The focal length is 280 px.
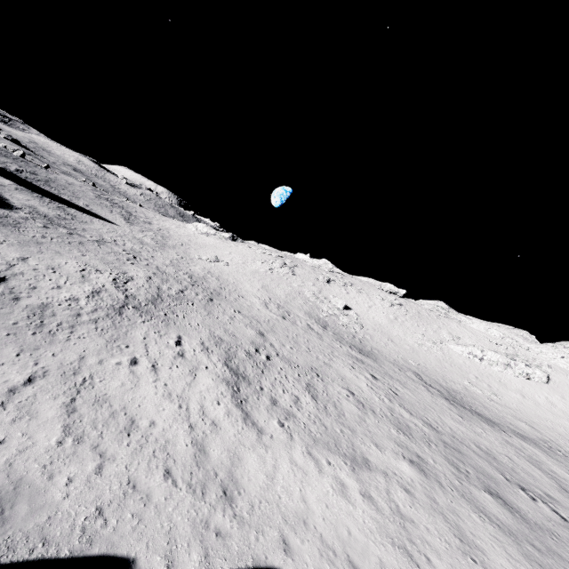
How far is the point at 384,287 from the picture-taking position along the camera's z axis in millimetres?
58719

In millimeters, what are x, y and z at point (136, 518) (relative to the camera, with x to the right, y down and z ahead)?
(-3886, 6150, 7469)

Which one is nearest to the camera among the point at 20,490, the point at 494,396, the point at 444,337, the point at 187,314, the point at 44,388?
the point at 20,490

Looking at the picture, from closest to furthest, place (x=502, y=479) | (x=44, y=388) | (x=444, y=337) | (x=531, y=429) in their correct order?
(x=44, y=388)
(x=502, y=479)
(x=531, y=429)
(x=444, y=337)

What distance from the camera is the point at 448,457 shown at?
15.7m

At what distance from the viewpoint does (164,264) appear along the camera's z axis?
33.9m

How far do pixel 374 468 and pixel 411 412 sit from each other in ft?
27.6

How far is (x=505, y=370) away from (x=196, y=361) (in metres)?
43.5

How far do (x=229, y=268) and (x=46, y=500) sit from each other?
38904 millimetres

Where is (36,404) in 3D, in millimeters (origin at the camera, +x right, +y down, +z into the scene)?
(-8298, 3993, 9500)

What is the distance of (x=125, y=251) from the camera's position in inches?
1253

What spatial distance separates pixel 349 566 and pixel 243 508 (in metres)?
3.44

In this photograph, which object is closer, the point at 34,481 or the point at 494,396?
the point at 34,481

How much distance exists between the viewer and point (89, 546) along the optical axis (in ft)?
21.4

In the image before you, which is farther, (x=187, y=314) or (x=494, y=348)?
(x=494, y=348)

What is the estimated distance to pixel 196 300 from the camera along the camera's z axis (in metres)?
25.1

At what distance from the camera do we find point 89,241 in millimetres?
28922

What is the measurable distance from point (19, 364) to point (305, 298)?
3471 cm

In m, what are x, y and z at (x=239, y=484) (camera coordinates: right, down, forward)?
(-1.53, 6.82, 9.67)

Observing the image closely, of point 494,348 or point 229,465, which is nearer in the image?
point 229,465

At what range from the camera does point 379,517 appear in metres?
10.2

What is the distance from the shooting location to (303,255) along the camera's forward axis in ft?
237

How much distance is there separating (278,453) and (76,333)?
11.1 meters
